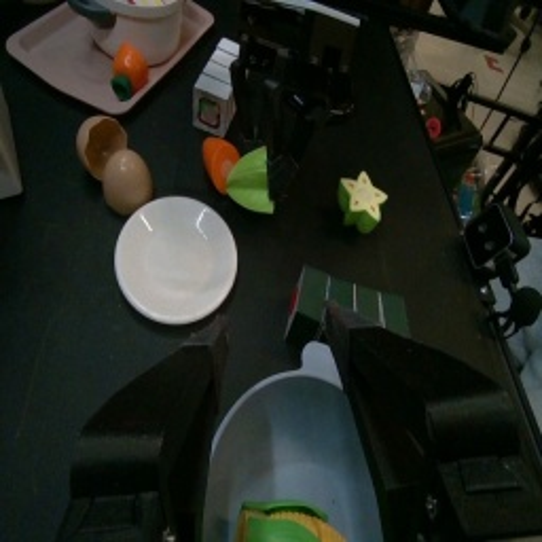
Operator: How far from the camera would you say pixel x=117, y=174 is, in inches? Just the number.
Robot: 10.7
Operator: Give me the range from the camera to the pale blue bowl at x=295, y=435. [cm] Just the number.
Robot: 21.3
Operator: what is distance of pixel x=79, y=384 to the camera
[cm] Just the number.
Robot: 22.7
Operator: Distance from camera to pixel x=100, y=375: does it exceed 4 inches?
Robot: Yes.
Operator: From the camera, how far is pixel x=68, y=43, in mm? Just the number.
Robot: 374
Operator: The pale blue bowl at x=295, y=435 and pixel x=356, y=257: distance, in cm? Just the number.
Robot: 16.0
